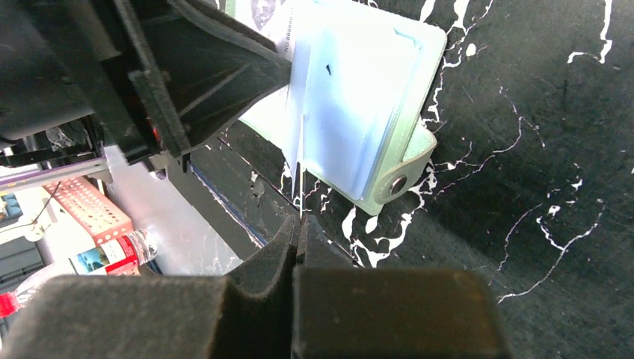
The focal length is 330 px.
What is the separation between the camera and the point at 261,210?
0.967ft

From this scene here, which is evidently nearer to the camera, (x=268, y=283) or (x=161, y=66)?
(x=268, y=283)

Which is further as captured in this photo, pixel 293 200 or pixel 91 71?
pixel 293 200

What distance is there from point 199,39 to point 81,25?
45 mm

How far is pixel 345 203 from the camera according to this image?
0.21 metres

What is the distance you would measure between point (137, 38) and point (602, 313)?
206 millimetres

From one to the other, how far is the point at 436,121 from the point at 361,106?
0.04 m

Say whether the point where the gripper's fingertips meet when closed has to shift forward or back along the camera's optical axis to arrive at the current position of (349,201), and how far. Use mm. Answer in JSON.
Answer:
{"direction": "forward", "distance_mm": 60}

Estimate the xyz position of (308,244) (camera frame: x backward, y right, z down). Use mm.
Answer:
(-103, -3, 19)

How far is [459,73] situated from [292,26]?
99 mm

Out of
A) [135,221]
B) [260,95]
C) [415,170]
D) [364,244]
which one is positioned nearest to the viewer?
[415,170]

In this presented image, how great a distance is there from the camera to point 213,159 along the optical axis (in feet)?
1.09

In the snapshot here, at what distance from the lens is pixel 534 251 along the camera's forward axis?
13.9 cm

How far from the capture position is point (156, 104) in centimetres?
13.2

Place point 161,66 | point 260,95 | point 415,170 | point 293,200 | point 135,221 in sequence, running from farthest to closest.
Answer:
point 135,221, point 293,200, point 260,95, point 415,170, point 161,66

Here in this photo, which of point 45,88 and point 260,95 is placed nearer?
point 45,88

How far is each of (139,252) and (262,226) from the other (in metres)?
0.41

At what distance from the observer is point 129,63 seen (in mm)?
121

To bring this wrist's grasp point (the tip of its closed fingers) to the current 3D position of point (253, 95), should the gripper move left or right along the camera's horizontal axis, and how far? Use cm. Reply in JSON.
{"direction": "left", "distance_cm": 2.8}

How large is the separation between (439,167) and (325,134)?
0.223ft

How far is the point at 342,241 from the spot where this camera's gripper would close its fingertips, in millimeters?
84

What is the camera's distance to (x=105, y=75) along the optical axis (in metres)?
0.11

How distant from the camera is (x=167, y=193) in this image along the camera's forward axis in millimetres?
463

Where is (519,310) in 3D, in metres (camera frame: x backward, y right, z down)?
(-0.152, 0.096, 0.061)

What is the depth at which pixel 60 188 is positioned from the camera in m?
0.72

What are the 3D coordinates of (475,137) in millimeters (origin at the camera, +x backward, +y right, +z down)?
(-142, 69, -20)

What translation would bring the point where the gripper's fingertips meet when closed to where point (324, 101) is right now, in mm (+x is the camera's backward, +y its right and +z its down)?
(-36, 12, -64)
